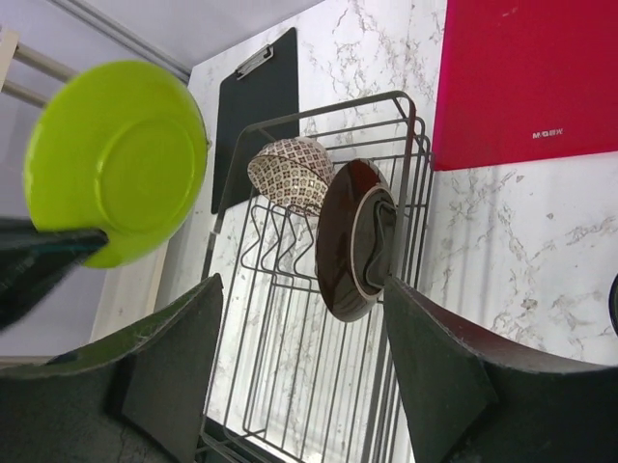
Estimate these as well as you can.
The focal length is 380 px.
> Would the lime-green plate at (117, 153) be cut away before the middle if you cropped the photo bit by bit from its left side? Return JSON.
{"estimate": "yes"}
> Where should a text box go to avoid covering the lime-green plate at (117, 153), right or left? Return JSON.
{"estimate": "right"}
